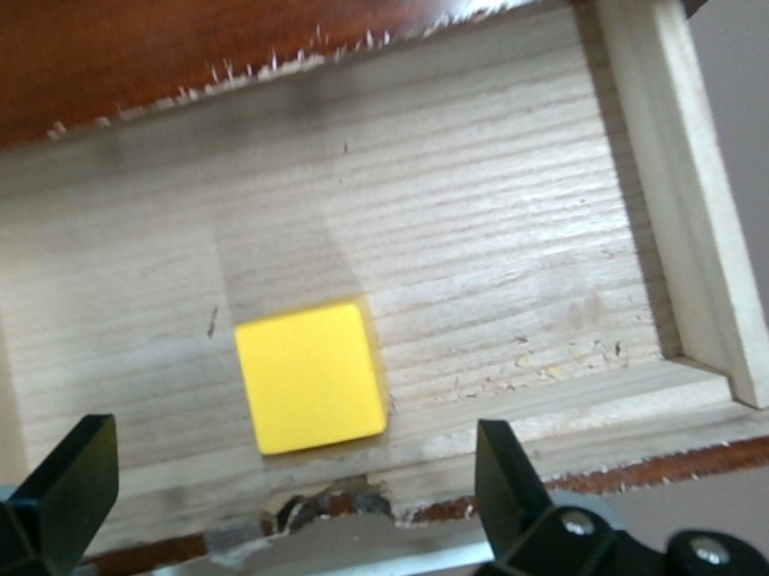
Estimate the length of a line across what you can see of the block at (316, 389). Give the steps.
True size ~ 5.1 cm
Endpoints: (299, 310), (328, 444)
Apparent size = sqrt((328 - 299)**2 + (444 - 310)**2) = 137 px
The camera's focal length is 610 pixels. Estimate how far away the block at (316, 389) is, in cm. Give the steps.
Depth = focal length * true size / apparent size = 610 * 5.1 / 137 = 22.7 cm
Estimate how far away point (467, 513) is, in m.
0.204
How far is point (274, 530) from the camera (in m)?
0.211
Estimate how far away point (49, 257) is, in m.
0.292
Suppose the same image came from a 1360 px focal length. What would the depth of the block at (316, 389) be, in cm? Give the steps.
Depth = focal length * true size / apparent size = 1360 * 5.1 / 137 = 50.6 cm
